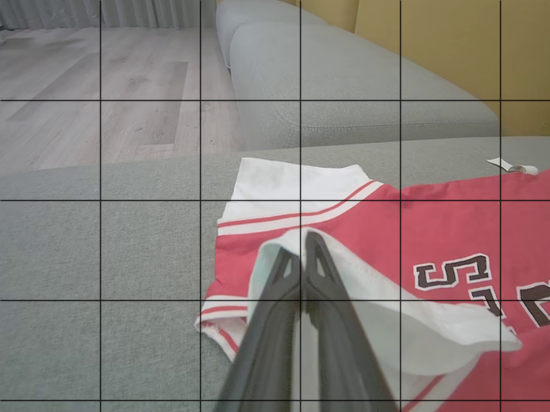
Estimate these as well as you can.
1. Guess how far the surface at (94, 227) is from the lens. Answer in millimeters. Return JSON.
{"result_mm": 245}
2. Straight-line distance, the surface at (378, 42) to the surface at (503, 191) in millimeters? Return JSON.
{"result_mm": 1152}
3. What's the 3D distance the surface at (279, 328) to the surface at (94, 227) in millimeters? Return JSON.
{"result_mm": 235}
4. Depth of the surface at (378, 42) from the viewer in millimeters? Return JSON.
{"result_mm": 1178}
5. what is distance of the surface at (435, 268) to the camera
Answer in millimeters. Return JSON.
{"result_mm": 198}
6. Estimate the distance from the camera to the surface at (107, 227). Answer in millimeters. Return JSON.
{"result_mm": 245}
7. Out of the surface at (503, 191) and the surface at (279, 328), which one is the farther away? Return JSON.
{"result": "surface at (503, 191)"}
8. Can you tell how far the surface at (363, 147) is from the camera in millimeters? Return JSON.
{"result_mm": 384}
